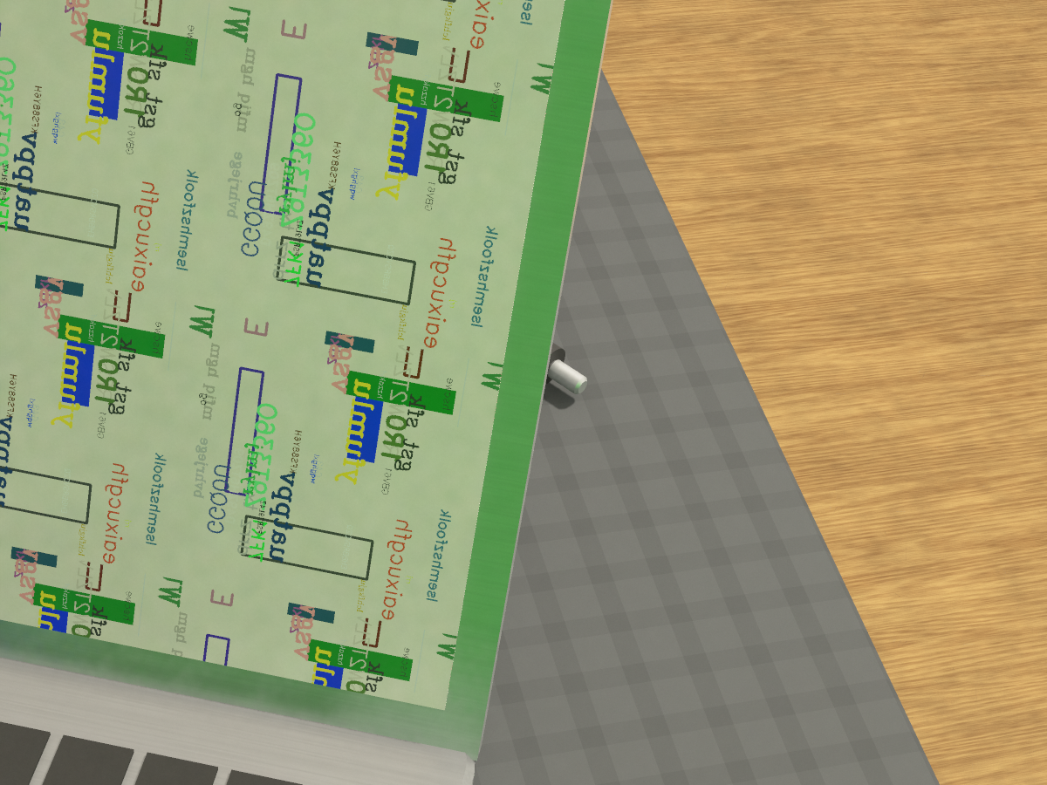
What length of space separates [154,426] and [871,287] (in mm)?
1620

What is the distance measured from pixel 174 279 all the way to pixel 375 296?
43 mm

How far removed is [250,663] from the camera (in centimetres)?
43.8

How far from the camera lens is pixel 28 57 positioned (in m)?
0.403

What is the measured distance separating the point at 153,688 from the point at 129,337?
82 mm

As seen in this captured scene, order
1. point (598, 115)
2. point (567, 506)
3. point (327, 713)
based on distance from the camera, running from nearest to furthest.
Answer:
point (327, 713), point (567, 506), point (598, 115)

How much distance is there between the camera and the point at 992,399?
6.176 ft

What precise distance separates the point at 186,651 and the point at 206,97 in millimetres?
125

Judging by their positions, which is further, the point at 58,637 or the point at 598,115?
the point at 598,115

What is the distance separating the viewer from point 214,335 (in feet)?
1.366

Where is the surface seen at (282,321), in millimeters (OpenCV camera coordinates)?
(-51, -15, 414)

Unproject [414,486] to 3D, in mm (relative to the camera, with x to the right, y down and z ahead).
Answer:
(-23, 20, 421)

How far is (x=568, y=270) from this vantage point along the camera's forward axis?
577 millimetres

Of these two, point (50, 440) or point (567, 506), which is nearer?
point (50, 440)

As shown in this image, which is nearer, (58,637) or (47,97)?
(47,97)

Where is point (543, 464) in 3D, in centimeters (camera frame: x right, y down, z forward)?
(0.5, 1.9, 52.0)

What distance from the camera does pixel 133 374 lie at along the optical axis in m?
0.421

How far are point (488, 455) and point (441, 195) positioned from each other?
5.7cm

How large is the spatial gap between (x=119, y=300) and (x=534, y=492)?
0.455 ft

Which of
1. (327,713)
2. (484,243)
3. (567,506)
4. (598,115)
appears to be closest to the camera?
(484,243)

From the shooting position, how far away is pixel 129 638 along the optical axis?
0.440 meters

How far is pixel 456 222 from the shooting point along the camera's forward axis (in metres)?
0.403

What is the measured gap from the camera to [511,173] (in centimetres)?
39.8
